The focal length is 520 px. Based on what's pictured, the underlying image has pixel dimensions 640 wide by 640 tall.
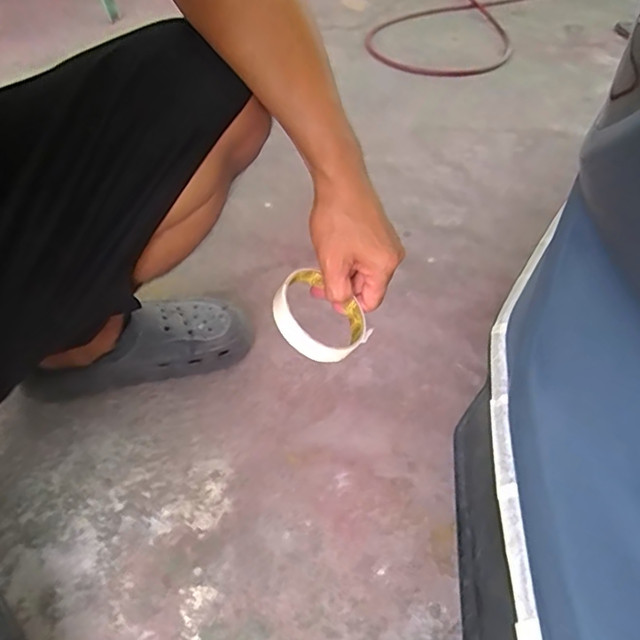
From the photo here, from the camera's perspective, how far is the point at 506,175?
1.000 meters

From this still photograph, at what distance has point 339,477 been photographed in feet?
1.938

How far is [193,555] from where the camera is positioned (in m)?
0.536

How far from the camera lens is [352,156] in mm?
425

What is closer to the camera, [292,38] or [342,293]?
[292,38]

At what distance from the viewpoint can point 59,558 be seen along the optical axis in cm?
52.7

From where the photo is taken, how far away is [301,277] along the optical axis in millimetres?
467

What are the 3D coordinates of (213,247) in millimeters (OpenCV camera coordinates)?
(-174, -117, 848)

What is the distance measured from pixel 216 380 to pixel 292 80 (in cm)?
39.9

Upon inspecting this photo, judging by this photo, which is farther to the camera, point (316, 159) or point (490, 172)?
point (490, 172)

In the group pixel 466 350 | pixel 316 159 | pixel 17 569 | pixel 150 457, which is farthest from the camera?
pixel 466 350

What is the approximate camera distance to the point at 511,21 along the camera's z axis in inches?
61.93

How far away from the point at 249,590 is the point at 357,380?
0.913 ft

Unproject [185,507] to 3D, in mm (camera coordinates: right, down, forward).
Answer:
(-146, 204, 567)

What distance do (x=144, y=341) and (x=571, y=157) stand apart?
2.852 feet

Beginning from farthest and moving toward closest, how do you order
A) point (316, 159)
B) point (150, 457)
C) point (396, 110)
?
point (396, 110) > point (150, 457) > point (316, 159)

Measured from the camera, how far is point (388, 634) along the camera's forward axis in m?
0.492

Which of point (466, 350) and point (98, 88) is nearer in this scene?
point (98, 88)

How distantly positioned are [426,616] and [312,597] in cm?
11.2

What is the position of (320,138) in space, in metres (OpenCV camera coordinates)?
(0.000, -0.143, 0.413)

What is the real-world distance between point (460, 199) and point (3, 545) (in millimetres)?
834

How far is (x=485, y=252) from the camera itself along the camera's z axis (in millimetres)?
869

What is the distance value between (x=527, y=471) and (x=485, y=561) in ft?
0.233
